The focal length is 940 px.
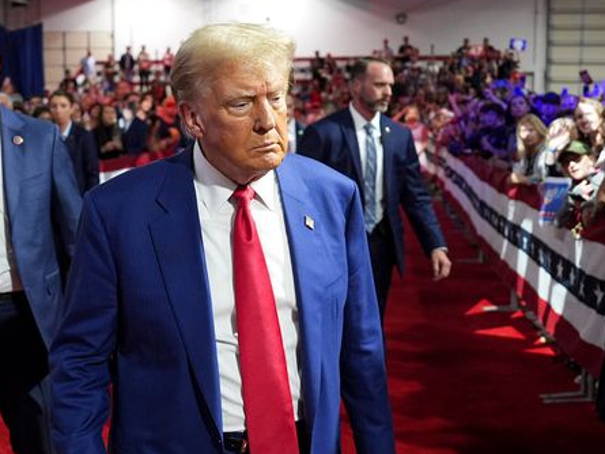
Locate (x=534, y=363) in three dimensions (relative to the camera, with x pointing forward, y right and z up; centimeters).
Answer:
(631, 152, -90)

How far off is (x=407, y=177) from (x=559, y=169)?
2.34 m

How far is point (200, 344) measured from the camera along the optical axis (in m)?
1.71

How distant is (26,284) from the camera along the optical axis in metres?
2.81

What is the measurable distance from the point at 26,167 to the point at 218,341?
1.36 meters

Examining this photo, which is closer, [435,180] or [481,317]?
[481,317]

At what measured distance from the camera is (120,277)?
1755 millimetres

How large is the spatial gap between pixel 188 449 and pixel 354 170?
3.36 meters

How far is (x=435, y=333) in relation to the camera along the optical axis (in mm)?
7251

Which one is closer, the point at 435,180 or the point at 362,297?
the point at 362,297

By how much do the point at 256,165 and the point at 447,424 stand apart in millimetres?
3618

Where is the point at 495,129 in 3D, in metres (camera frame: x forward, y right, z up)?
(10.32, 2.06, 1.04)

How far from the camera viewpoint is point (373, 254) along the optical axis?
15.9ft

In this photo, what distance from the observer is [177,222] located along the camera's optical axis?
68.8 inches

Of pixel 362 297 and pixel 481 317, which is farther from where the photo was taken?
pixel 481 317

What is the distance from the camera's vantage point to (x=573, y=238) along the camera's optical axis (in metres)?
5.66

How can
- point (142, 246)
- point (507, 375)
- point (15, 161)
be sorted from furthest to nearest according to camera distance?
point (507, 375) > point (15, 161) > point (142, 246)

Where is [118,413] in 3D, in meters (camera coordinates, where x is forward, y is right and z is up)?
(1.81, -0.36, -0.37)

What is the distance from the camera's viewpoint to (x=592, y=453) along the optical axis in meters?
4.62

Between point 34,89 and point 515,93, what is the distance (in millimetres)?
17622

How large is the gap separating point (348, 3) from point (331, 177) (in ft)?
78.2

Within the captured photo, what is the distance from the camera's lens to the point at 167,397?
174 centimetres

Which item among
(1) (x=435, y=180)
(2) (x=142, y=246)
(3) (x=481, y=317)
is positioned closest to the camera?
(2) (x=142, y=246)
